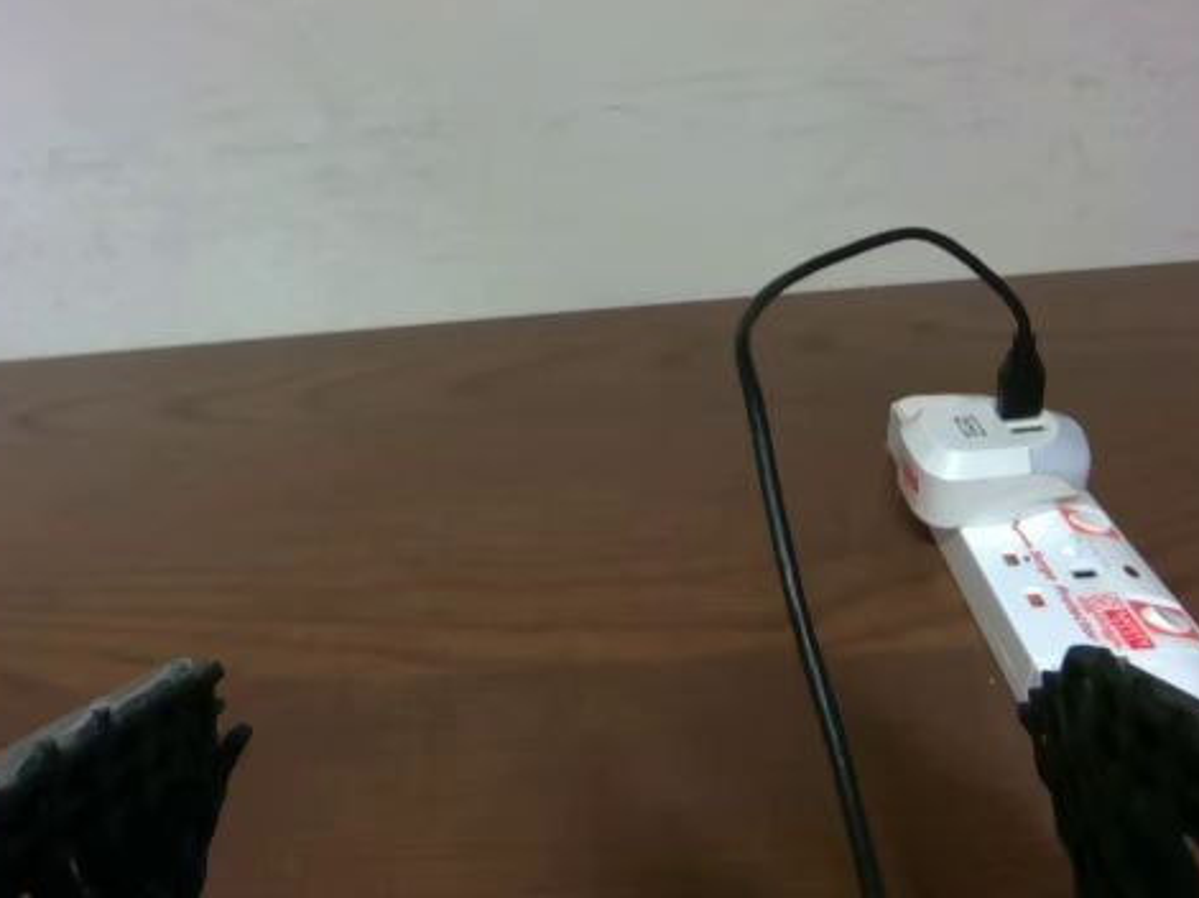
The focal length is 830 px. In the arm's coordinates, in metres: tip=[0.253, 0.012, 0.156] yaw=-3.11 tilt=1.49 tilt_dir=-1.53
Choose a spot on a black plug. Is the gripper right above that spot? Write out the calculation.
Black plug: at (1019, 399)
Where the gripper would land: below the image
Error right in the image ~ 0.153 m
Error up in the image ~ 0.231 m
Image right, in the arm's axes = (cos(yaw), sin(yaw)) = (cos(-3.11), sin(-3.11)) = (-1.000, -0.032)
Image up, in the arm's axes = (-sin(yaw), cos(yaw)) = (0.032, -1.000)
Move = error right * image right + error up * image up = 0.153 * (-1.000, -0.032) + 0.231 * (0.032, -1.000) = (-0.146, -0.236) m
Goal = tip + move = (0.253, 0.012) + (-0.146, -0.236) = (0.107, -0.224) m
Distance to move = sqrt((-0.146)**2 + (-0.236)**2) = 0.278 m
Lined up (within 0.02 m)? 0.278 >= 0.02, so no
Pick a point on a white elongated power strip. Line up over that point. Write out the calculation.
White elongated power strip: at (1065, 590)
Where the gripper would land: below the image
Error right in the image ~ 0.145 m
Error up in the image ~ 0.161 m
Image right, in the arm's axes = (cos(yaw), sin(yaw)) = (cos(-3.11), sin(-3.11)) = (-1.000, -0.032)
Image up, in the arm's axes = (-sin(yaw), cos(yaw)) = (0.032, -1.000)
Move = error right * image right + error up * image up = 0.145 * (-1.000, -0.032) + 0.161 * (0.032, -1.000) = (-0.140, -0.166) m
Goal = tip + move = (0.253, 0.012) + (-0.140, -0.166) = (0.113, -0.154) m
Distance to move = sqrt((-0.140)**2 + (-0.166)**2) = 0.217 m
Lined up before moving (within 0.02 m)? 0.217 >= 0.02, so no
